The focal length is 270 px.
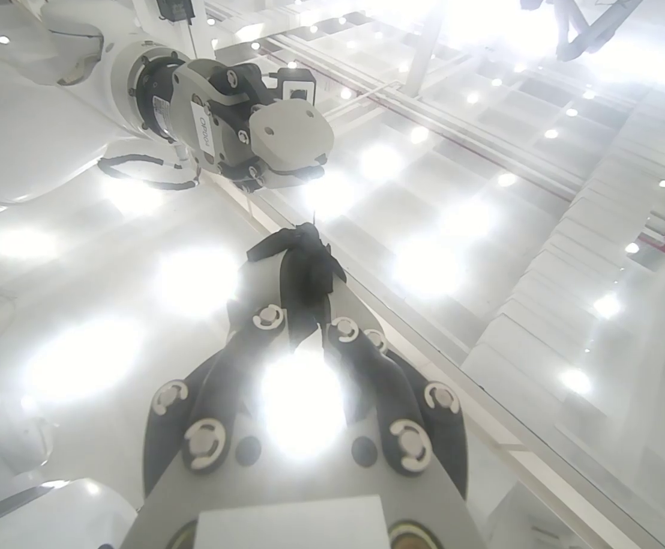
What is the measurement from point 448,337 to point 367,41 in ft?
23.069

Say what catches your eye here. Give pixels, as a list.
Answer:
- zip tie [313,221]

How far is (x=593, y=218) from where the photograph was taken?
195.62 inches

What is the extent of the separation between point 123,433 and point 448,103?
909.4cm

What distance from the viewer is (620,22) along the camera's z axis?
7.441 ft

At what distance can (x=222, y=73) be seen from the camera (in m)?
0.157

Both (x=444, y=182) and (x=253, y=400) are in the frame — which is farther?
(x=444, y=182)

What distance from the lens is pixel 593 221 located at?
496.5 cm

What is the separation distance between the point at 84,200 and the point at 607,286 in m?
9.206

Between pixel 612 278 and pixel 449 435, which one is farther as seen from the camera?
pixel 612 278

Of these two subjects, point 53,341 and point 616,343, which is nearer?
point 53,341

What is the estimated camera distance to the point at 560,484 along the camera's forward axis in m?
4.895

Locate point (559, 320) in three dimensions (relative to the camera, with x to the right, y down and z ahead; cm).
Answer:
(387.0, 75.8, 502.6)

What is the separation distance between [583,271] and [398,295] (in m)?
3.031

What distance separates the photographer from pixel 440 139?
252.93 inches

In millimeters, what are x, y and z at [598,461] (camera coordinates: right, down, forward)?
(4153, 2907, 4778)

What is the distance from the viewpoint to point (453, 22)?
5.382 meters

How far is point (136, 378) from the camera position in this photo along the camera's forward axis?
4.340 metres
